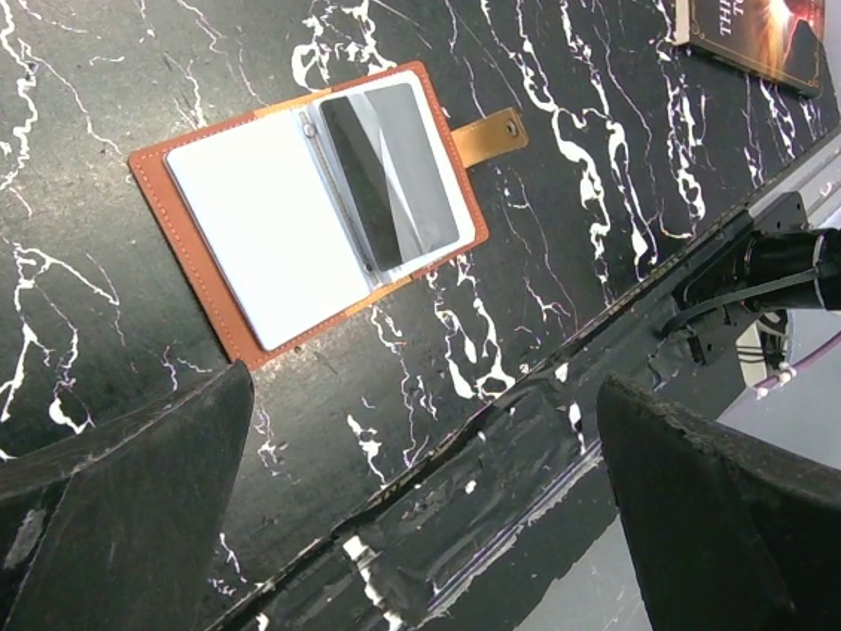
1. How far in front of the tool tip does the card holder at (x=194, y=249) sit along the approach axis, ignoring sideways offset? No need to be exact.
95 mm.
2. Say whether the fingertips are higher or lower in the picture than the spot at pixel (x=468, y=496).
Higher.
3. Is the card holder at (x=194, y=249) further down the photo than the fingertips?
No.
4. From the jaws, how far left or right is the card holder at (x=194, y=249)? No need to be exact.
Left 98 mm.
